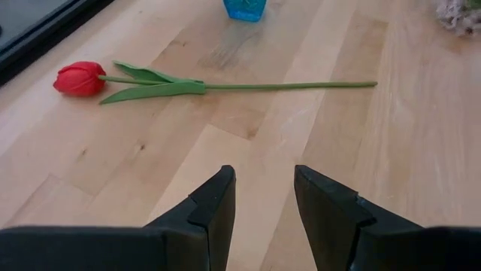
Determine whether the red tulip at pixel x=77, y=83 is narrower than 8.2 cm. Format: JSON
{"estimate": true}
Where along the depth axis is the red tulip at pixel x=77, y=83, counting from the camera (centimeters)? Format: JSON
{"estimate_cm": 22.8}
